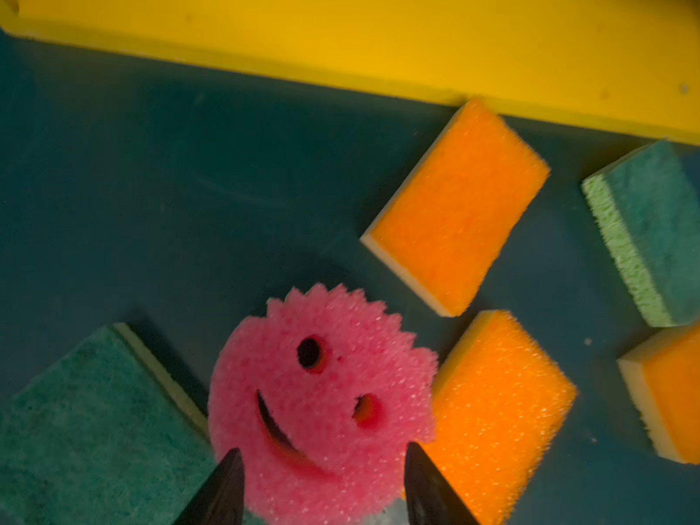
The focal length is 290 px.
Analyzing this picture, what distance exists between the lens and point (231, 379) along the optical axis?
11.3 cm

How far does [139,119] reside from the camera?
0.521 feet

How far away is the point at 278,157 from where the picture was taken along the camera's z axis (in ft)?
0.591

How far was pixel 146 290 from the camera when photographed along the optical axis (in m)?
0.144

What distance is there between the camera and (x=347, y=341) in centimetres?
13.0

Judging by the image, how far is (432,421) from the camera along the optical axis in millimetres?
138

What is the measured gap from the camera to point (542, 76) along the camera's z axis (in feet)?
0.795

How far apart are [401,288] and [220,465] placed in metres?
0.138

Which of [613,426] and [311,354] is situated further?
[613,426]

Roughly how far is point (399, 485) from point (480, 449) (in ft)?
0.205

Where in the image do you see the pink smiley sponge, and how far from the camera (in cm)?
(317, 386), 12.1 cm

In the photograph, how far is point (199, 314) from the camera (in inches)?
5.89

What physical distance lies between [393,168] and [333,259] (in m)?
0.072

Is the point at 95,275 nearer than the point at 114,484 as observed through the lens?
No

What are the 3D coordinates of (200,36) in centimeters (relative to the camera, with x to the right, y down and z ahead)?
(-8.4, -11.7, 16.8)

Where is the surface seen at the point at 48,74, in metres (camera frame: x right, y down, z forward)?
(-0.158, -0.092, 0.149)

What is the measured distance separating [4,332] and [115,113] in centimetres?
11.6

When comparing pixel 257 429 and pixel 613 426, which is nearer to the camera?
pixel 257 429
